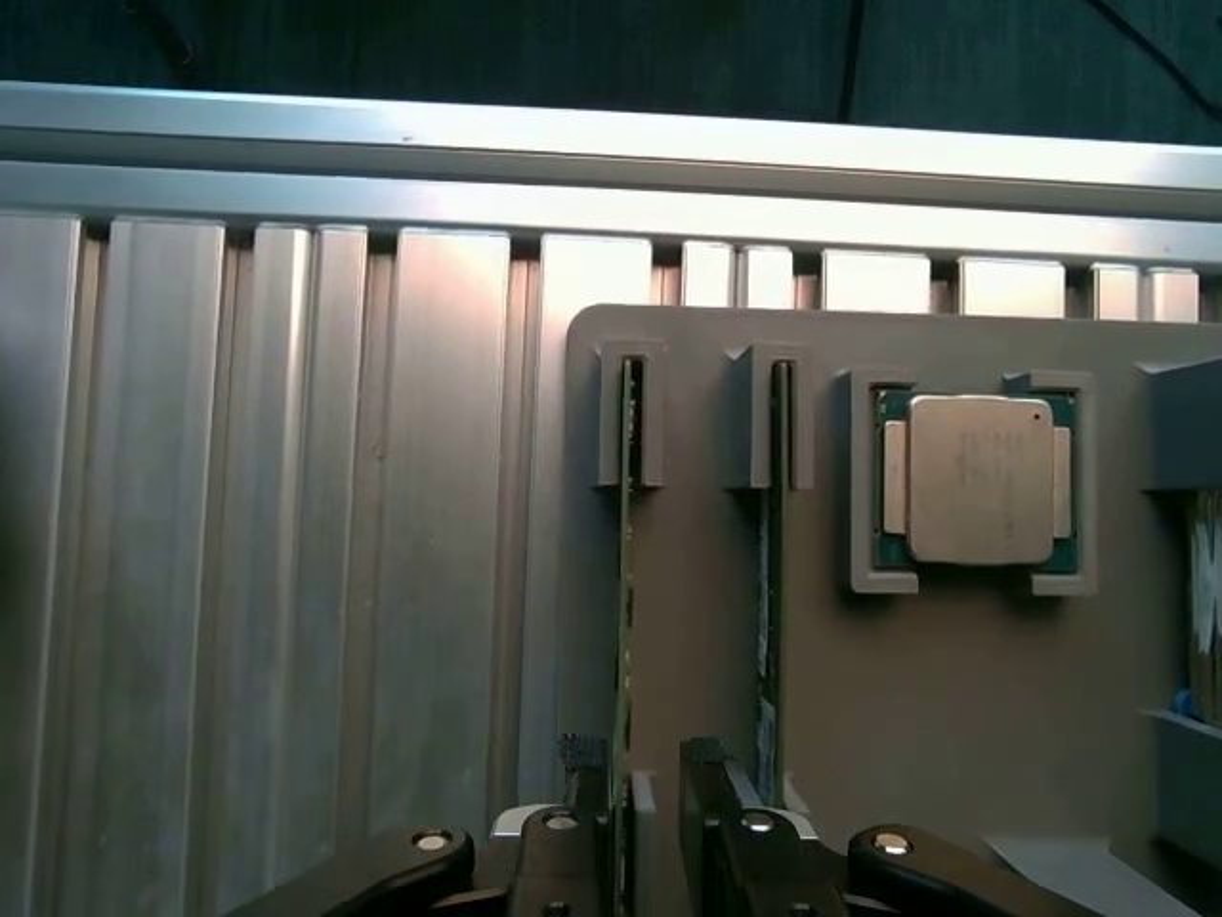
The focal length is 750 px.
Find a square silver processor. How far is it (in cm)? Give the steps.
Position in the image: (982, 467)
Opposite edges: (982, 396), (982, 564)
Size in the image = 564 − 396 = 168 px
Real size ≈ 4.3 cm
Distance = focal length × real size / size in the image = 750 × 4.3 / 168 = 19.2 cm
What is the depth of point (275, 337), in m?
0.209
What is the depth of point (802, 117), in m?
1.093
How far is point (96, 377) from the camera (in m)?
0.205
